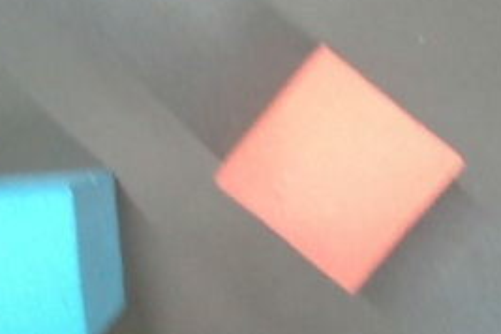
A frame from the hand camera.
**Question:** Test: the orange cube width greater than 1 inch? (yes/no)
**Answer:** Yes.

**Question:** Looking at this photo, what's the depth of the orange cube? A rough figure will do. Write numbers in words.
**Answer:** Ten inches.

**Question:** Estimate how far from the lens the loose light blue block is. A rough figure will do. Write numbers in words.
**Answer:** Ten inches.

